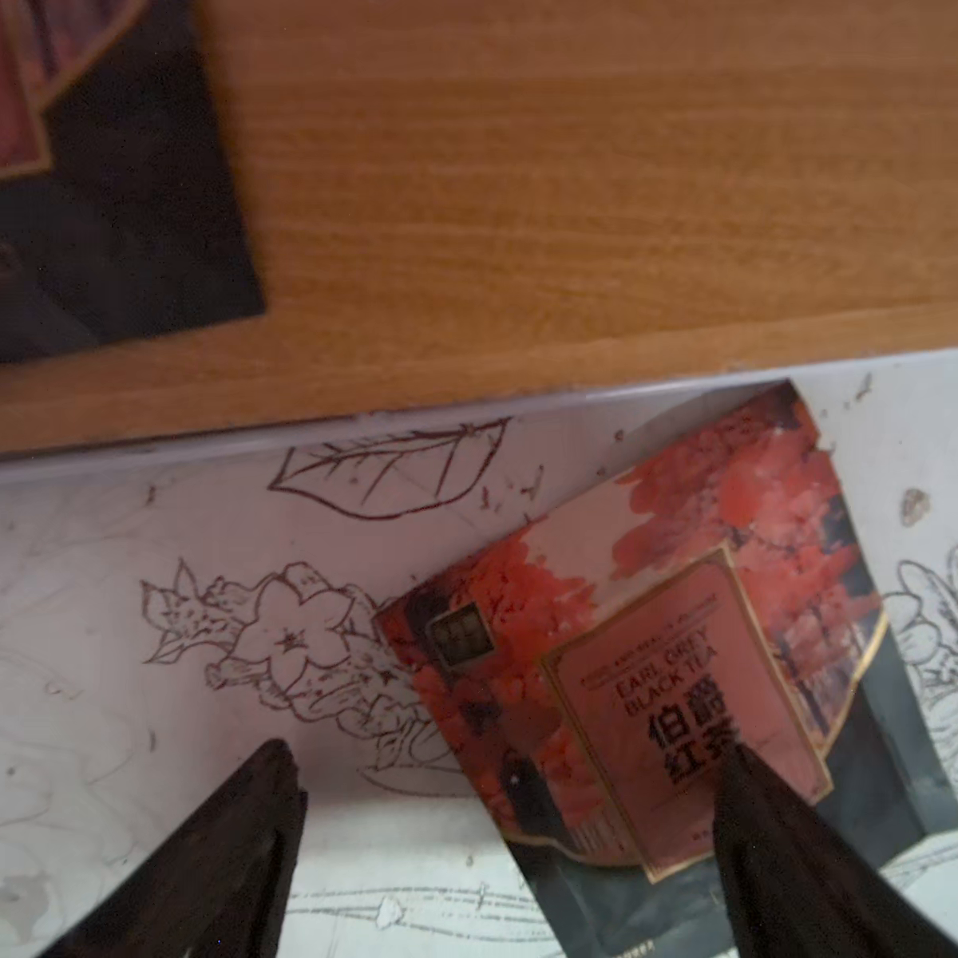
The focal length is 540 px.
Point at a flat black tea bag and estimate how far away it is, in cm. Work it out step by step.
Pixel: (682, 582)
Endpoints: (490, 813), (881, 599)
Size in the image = sqrt((881 - 490)^2 + (813 - 599)^2) = 446 px
Real size ≈ 7.8 cm
Depth = focal length * real size / size in the image = 540 * 7.8 / 446 = 9.4 cm
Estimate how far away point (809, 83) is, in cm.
6.9
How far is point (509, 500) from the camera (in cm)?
9.0
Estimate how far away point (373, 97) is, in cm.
6.7
